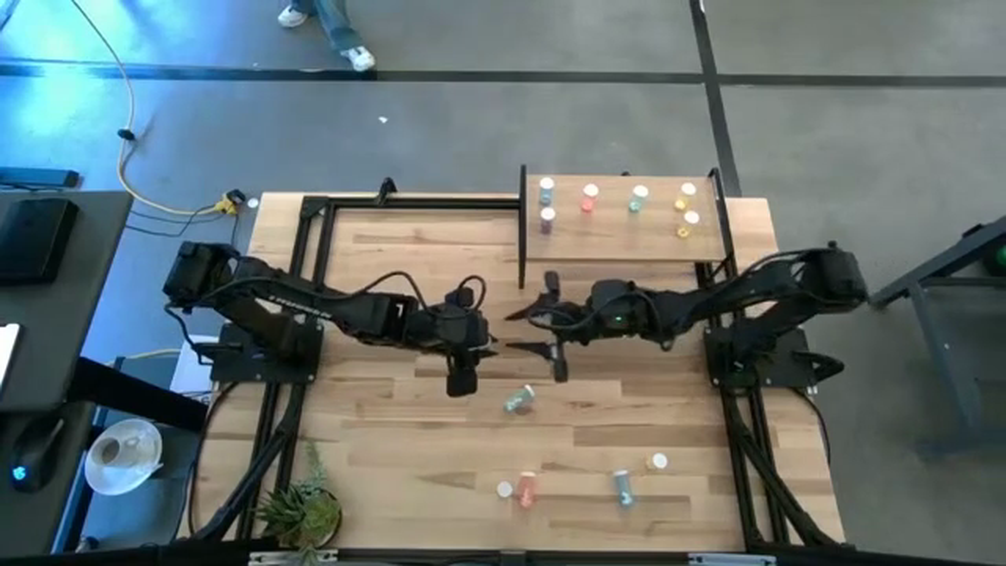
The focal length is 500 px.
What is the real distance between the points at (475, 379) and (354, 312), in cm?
23.2
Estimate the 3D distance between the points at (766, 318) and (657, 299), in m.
0.210
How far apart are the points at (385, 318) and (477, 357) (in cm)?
18.4
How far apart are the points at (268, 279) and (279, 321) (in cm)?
23.6
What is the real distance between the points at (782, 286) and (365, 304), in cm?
58.8
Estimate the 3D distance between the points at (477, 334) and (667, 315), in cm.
30.0
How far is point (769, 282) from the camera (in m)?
0.688
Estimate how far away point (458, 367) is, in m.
0.855
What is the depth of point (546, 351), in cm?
80.3
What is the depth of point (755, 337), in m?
0.879
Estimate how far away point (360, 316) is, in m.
0.741
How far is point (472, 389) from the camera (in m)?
0.829
